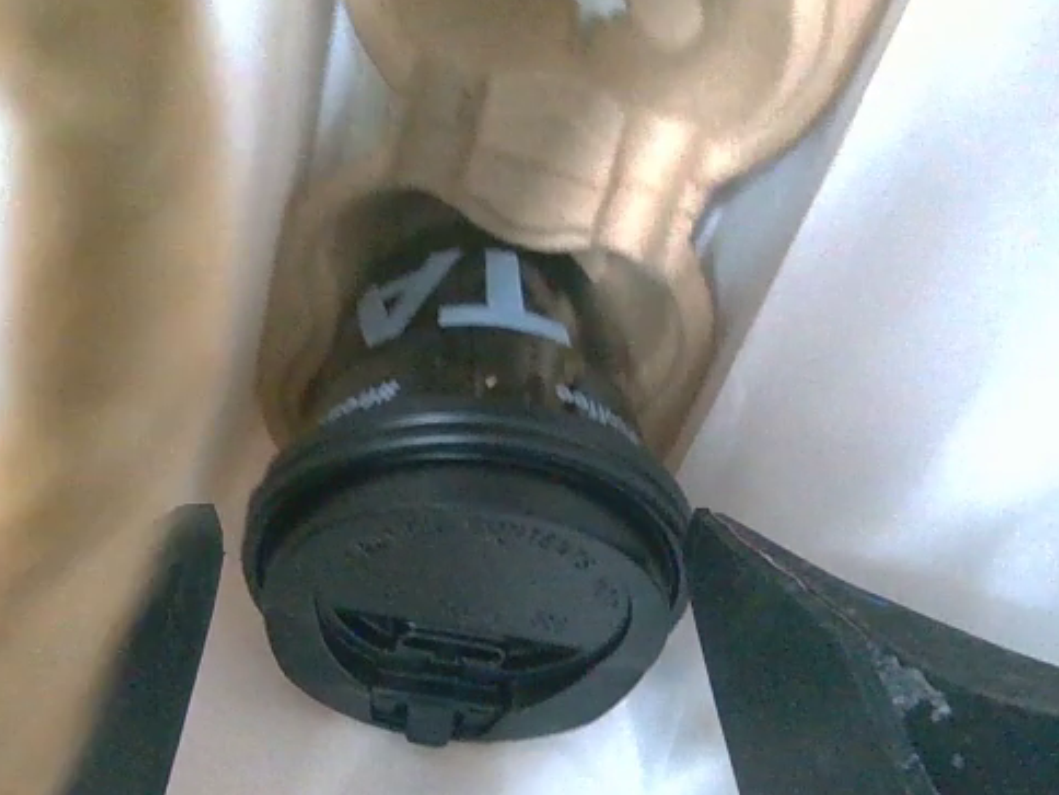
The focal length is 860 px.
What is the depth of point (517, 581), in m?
0.131
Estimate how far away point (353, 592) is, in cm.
13.5
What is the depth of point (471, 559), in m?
0.129
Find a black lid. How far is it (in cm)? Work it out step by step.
Position in the image: (464, 566)
Opposite edges: (243, 561), (682, 584)
Size in the image = sqrt((682 - 243)^2 + (584 - 561)^2) = 440 px
Physical size ≈ 6.9 cm
Distance from the camera = focal length * physical size / size in the image = 860 * 6.9 / 440 = 13.5 cm
